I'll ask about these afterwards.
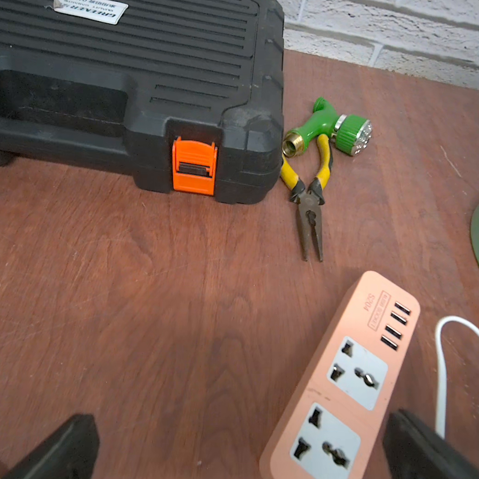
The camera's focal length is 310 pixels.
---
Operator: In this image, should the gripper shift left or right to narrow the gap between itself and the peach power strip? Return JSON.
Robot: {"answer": "right"}
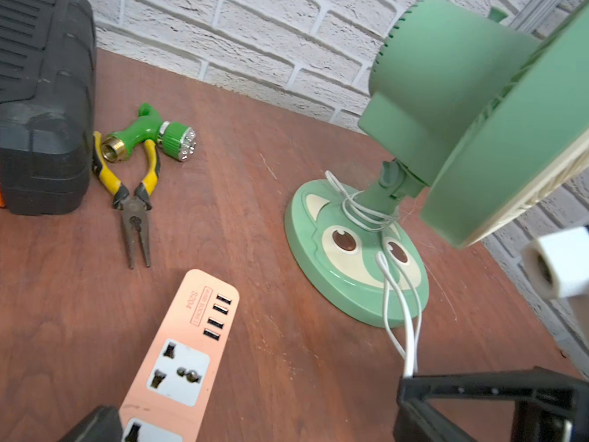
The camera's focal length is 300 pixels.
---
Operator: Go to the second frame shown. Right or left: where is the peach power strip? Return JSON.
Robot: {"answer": "left"}
